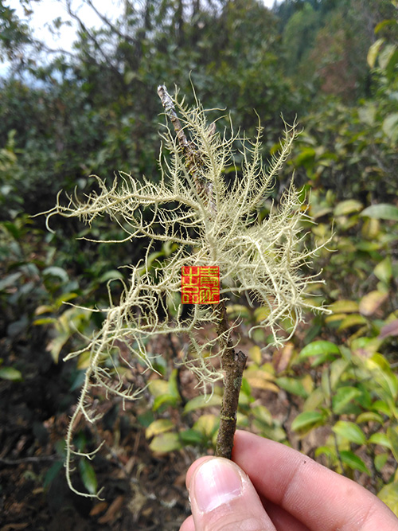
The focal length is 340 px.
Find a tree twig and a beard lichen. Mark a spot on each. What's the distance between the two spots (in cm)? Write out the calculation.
Tree twig: at (224, 340), depth ≈ 9.6 cm
Beard lichen: at (197, 244), depth ≈ 10.0 cm
Difference in the image plane ≈ 2.8 cm
Depth difference = 10.0 - 9.6 = 0.4 cm
Straight-line distance = √(difference in the image plane² + depth difference²) = √(2.8² + 0.4²) = 2.8 cm
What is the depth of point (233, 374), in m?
0.10
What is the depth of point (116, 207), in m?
0.10
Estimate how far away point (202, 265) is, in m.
0.10
